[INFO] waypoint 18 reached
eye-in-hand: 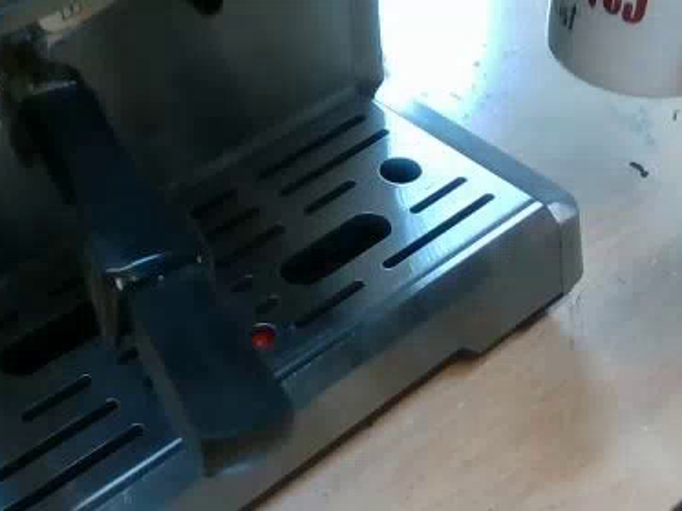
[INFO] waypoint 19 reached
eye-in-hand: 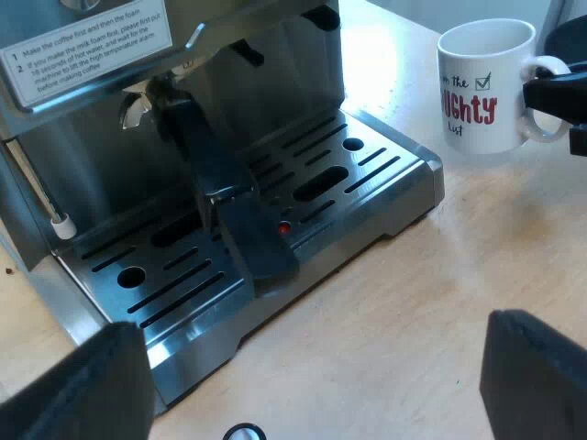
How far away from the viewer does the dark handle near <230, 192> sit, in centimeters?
approx. 24.2 centimetres
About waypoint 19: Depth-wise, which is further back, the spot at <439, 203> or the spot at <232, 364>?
the spot at <439, 203>
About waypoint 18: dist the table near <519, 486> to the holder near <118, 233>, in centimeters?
approx. 24.8 centimetres
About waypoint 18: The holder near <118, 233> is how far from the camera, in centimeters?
approx. 24.7 centimetres
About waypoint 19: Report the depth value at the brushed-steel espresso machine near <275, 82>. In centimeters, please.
approx. 46.4 centimetres
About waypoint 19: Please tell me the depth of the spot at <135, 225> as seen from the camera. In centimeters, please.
approx. 41.9 centimetres
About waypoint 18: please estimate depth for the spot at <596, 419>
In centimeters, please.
approx. 46.6 centimetres
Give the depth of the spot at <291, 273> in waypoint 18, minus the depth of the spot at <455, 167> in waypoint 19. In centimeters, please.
-10.2 centimetres
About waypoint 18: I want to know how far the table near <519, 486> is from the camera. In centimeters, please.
approx. 44.0 centimetres
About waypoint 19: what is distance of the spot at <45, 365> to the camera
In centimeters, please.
approx. 40.5 centimetres
